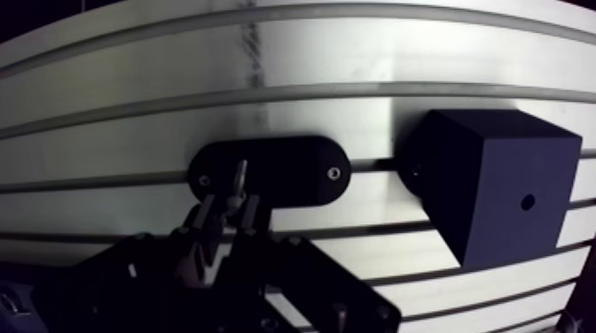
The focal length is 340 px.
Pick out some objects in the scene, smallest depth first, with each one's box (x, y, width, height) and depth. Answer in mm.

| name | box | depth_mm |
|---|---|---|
| dark blue box | [396, 110, 186, 158] | 150 |
| black oval plate | [187, 136, 164, 72] | 208 |

